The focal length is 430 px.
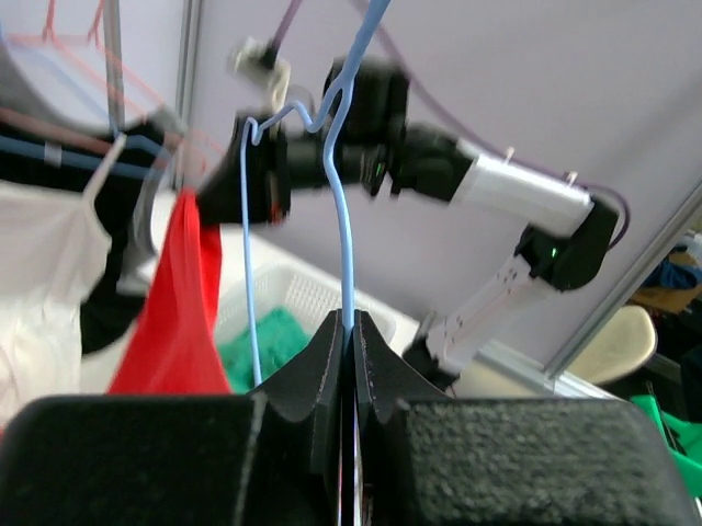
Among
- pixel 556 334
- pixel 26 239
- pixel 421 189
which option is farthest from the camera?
pixel 556 334

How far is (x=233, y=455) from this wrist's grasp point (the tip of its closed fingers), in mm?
117

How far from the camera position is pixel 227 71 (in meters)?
0.948

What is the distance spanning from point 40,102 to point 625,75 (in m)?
0.870

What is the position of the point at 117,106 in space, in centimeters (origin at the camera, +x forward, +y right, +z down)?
(63.0, -34.8, -24.1)

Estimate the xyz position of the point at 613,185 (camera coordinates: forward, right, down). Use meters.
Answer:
(0.748, 0.457, -0.148)

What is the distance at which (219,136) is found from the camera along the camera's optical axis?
40.54 inches

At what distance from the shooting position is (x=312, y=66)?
872mm

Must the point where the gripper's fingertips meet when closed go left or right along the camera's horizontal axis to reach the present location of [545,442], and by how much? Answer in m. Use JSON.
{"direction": "right", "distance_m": 0.016}

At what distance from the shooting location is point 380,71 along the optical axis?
370 mm

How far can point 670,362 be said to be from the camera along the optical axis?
2.128 metres

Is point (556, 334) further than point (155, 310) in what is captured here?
Yes

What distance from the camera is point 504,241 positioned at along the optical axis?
0.874 m

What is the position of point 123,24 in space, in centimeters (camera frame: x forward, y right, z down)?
(78.8, -42.6, -45.4)

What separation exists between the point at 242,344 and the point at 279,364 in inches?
2.49

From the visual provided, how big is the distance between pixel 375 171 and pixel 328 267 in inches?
25.49

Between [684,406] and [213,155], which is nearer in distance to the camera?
[213,155]

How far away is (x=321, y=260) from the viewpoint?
3.485 feet

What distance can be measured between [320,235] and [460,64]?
1.565 ft

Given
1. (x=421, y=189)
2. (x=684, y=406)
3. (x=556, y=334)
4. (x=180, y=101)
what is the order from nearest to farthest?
(x=421, y=189) < (x=556, y=334) < (x=180, y=101) < (x=684, y=406)

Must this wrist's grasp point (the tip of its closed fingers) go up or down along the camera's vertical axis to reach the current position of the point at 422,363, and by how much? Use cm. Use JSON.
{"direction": "down", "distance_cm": 12.6}

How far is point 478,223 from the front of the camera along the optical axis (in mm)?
879

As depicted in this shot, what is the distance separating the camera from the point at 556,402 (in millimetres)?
34

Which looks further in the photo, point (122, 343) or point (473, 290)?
point (473, 290)

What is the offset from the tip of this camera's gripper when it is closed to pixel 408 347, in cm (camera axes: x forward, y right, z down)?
(55.2, 9.1, 11.0)

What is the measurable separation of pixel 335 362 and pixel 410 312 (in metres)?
0.952

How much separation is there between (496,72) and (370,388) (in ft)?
2.604
